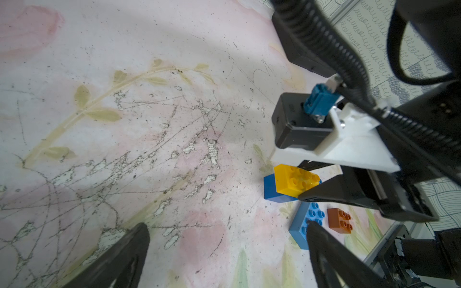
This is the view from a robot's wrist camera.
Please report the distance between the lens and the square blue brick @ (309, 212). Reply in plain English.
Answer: I'd say 0.246 m.
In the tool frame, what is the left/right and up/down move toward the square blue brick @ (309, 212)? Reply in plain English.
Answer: It's 0.126 m right and 0.116 m down in the gripper's frame.
